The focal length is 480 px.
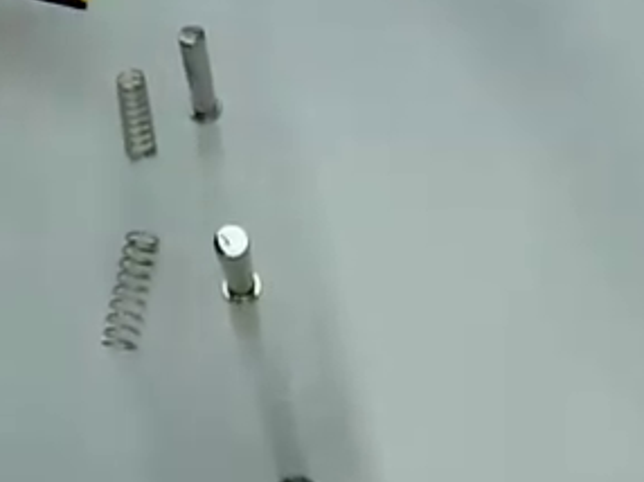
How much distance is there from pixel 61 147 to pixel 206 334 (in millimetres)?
132

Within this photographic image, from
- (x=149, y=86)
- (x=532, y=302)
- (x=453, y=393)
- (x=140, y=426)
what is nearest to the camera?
(x=140, y=426)

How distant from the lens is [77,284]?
200mm

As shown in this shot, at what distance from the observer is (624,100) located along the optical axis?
29.2 centimetres

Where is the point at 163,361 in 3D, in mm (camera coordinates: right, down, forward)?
(-68, 50, 192)

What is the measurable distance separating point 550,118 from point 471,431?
0.20m

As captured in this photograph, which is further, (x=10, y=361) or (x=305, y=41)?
(x=305, y=41)

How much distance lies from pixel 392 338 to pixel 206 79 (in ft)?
0.48

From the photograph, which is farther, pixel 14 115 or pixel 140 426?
pixel 14 115

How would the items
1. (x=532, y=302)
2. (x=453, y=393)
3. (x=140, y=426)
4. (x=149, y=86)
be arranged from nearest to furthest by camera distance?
(x=140, y=426) → (x=453, y=393) → (x=532, y=302) → (x=149, y=86)

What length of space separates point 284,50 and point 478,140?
11.9cm

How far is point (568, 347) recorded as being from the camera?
215mm

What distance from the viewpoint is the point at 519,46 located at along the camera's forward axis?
0.956 feet

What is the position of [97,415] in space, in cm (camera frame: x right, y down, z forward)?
(-9.7, 7.3, 18.0)

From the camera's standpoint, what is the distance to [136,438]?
0.18 meters

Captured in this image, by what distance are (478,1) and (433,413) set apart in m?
0.28

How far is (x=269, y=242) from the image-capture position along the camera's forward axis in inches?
8.54

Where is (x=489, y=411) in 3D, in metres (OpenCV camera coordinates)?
(0.078, 0.074, 0.199)

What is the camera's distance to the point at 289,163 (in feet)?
0.77

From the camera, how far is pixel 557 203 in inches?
9.67

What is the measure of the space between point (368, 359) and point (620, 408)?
144mm

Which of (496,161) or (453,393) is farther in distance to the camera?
(496,161)

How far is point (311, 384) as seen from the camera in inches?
7.68
